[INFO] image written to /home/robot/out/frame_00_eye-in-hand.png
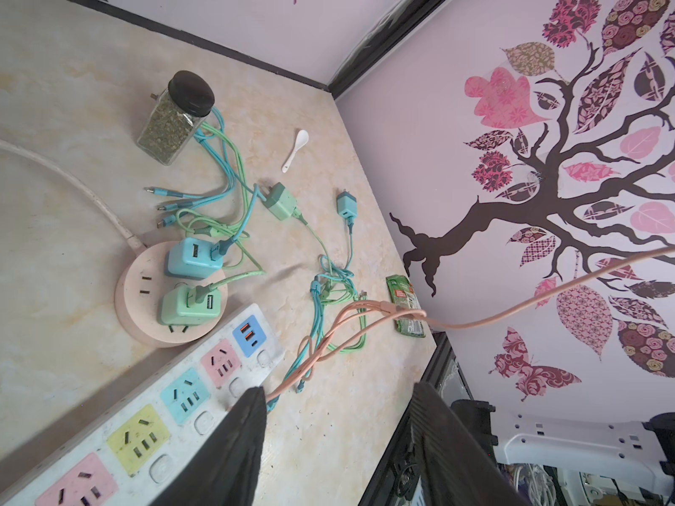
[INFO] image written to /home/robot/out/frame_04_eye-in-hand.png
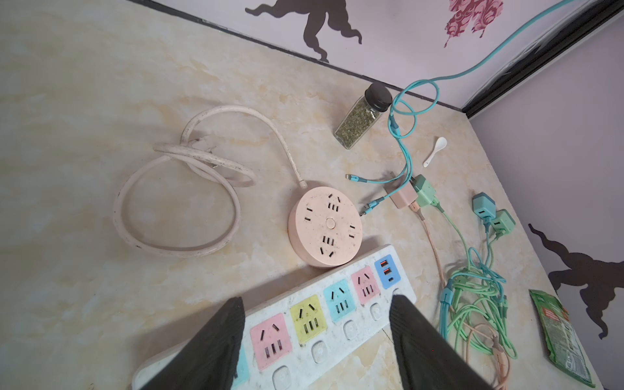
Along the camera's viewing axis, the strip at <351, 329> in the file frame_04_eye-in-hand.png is 24.3 cm out.
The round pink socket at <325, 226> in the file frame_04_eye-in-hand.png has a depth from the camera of 28.4 cm.
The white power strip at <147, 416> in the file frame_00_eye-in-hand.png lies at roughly 24.4 cm from the camera.
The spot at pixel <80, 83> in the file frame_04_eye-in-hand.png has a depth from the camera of 25.4 cm.
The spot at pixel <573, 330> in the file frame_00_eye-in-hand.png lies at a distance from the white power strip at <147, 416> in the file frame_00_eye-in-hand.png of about 80.7 cm.
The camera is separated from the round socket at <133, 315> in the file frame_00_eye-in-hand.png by 25.8 cm.
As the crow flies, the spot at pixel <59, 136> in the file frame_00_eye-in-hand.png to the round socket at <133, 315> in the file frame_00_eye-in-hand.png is 18.7 cm.
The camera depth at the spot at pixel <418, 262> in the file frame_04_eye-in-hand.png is 36.5 cm.
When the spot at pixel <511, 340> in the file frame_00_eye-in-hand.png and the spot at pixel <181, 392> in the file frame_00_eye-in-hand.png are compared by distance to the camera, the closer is the spot at pixel <181, 392> in the file frame_00_eye-in-hand.png.
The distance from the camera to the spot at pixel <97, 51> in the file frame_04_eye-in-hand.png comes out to 27.7 cm.
